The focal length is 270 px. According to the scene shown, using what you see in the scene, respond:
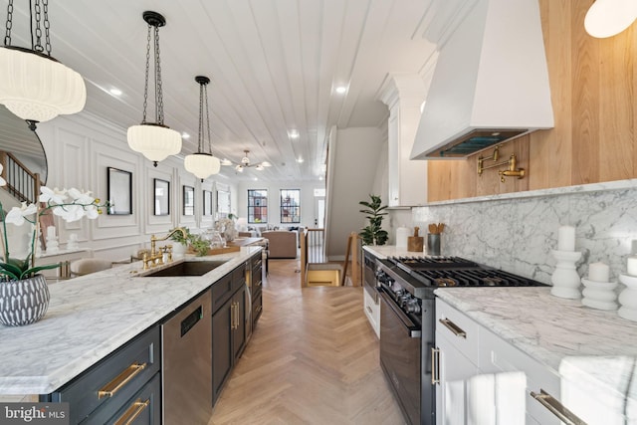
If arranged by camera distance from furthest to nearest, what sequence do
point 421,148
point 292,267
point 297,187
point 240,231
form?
point 297,187 > point 240,231 > point 292,267 > point 421,148

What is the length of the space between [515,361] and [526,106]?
124cm

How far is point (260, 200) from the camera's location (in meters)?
12.2

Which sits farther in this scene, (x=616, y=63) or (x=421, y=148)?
(x=421, y=148)

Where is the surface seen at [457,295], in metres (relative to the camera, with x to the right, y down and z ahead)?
(0.64, 0.38, 1.22)

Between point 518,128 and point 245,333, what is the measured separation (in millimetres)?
2576

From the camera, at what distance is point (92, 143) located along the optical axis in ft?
13.6

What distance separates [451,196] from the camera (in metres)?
2.36

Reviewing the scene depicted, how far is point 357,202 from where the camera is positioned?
18.5 ft

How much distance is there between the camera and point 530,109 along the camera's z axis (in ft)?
4.49

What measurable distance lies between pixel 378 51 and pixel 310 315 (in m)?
3.05

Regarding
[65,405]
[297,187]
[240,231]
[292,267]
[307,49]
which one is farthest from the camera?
[297,187]

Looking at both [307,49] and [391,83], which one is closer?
[307,49]

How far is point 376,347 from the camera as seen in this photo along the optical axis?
260cm

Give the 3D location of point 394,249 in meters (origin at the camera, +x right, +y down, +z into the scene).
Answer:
(0.85, 0.41, 2.97)

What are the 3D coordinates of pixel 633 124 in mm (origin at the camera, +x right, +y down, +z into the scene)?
(1207, -336, 1019)

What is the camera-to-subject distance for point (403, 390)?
163 cm

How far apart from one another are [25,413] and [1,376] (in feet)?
0.36

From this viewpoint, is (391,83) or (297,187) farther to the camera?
(297,187)

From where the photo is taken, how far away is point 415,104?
9.43 ft

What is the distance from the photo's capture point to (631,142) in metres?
1.02

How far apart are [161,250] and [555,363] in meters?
2.45

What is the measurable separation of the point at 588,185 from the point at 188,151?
274 inches
